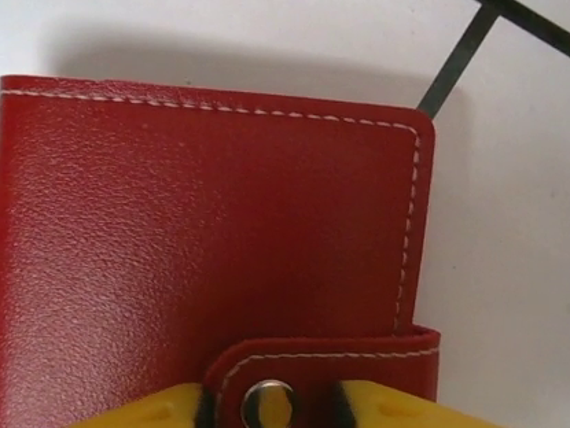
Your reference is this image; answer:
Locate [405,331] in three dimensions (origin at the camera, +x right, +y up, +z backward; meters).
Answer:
(0.021, -0.020, -0.095)

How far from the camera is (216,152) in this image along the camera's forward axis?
8.9 cm

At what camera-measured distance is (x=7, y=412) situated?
0.301 ft

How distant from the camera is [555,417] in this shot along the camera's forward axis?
0.358 feet

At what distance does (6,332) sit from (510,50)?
0.11 metres

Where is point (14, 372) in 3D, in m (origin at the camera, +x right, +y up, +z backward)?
(-0.047, -0.027, -0.091)

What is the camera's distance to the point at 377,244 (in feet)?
0.30

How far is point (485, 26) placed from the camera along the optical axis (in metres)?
0.11

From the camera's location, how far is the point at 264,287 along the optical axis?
0.09m

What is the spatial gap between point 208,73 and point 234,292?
45mm

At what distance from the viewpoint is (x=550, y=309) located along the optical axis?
108 millimetres

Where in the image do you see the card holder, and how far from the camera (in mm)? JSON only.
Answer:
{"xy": [197, 233], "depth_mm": 90}

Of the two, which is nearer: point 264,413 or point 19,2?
point 264,413

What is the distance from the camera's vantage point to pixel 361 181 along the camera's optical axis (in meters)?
0.09

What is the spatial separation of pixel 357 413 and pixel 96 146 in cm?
5.8

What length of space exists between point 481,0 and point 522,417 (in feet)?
0.27

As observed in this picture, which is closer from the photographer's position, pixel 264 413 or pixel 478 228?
pixel 264 413
